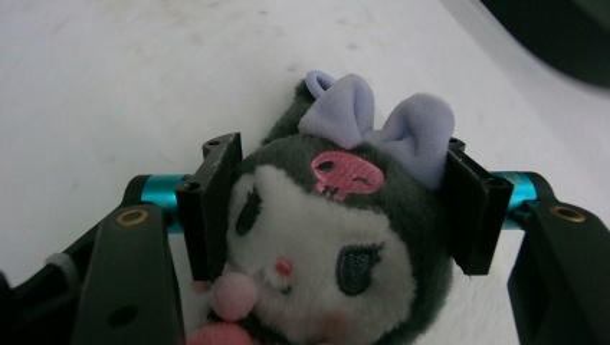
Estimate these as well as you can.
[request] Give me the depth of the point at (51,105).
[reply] 11 centimetres
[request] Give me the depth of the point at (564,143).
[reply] 15 centimetres
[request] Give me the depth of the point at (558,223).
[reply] 7 centimetres
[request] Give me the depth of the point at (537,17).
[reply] 16 centimetres
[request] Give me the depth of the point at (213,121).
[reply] 12 centimetres
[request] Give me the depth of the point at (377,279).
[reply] 8 centimetres
